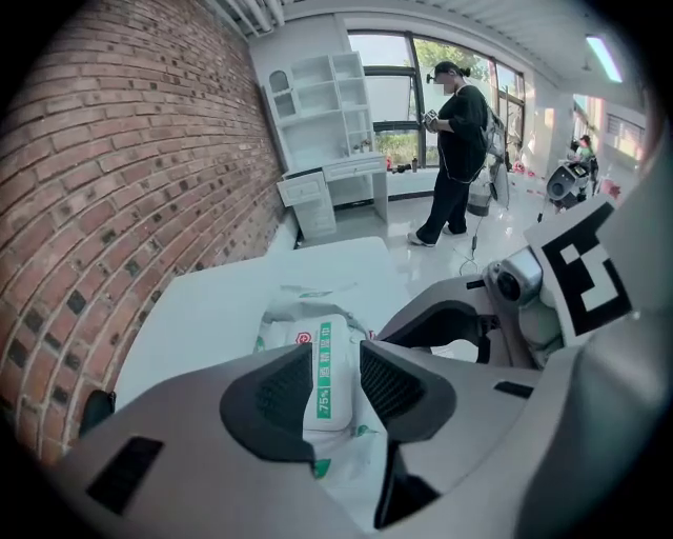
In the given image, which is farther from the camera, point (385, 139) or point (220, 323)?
point (385, 139)

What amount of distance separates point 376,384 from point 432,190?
9.277 ft

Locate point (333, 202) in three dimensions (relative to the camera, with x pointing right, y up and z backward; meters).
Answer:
(-0.014, 0.918, -2.183)

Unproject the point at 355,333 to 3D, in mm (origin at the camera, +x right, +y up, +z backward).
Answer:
(19, -61, -138)

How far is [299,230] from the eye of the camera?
1.861 metres

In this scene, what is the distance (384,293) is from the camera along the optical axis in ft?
0.677

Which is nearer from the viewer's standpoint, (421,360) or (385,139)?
(421,360)

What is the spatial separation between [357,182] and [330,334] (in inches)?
88.71

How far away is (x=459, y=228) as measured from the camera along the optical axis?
1348 millimetres

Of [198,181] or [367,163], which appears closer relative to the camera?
[198,181]

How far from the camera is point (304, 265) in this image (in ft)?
0.927

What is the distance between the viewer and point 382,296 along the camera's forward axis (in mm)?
203

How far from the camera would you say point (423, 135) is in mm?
1789

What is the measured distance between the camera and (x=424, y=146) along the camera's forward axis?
1.902 m

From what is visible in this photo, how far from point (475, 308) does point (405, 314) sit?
0.057 m

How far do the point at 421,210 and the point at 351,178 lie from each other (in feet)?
3.330

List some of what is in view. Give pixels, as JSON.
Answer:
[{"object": "person", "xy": [457, 158]}]

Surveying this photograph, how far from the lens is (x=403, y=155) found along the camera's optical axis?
207.0cm
